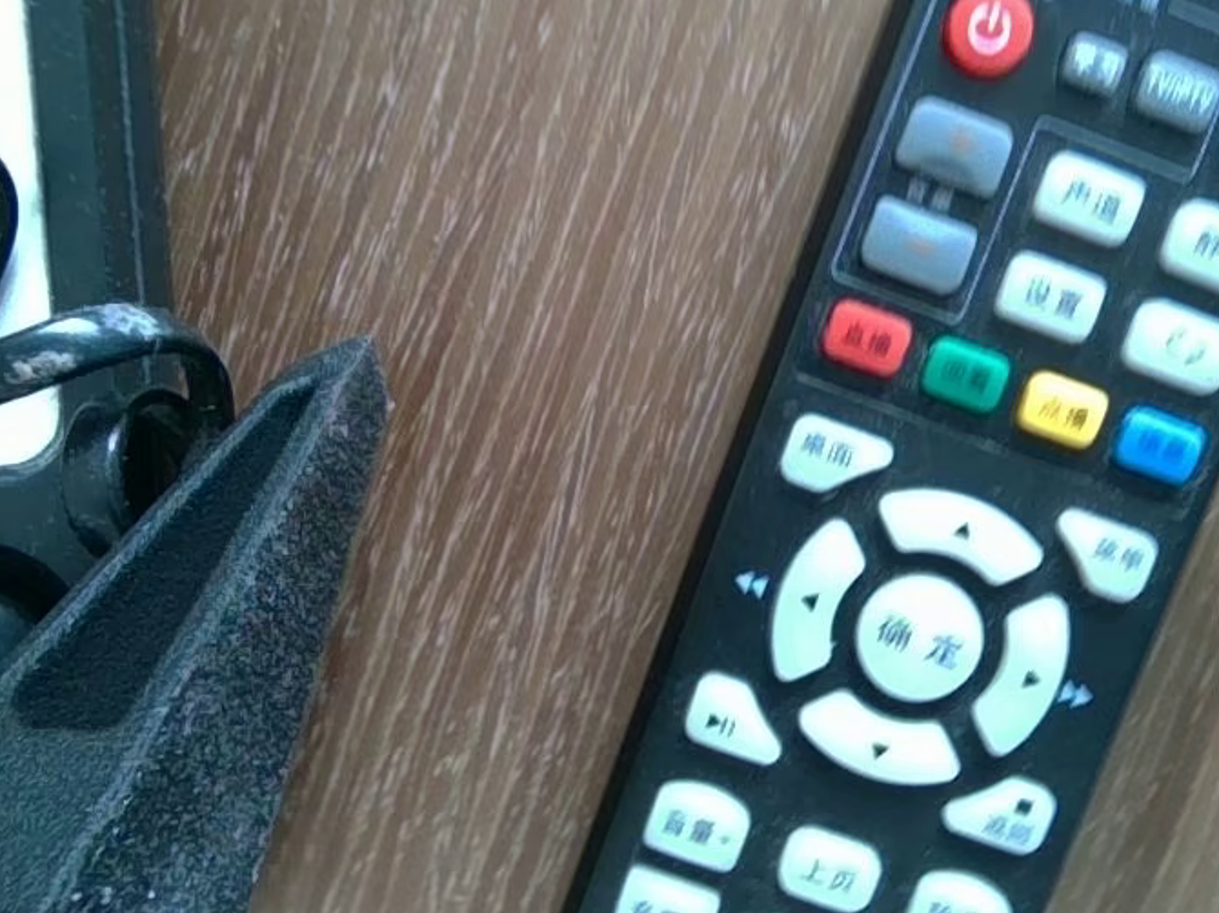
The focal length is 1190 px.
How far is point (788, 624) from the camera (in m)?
0.13
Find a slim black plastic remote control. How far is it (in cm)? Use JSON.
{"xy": [967, 491], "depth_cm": 13.2}
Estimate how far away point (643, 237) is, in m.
0.14
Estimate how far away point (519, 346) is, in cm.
14.2
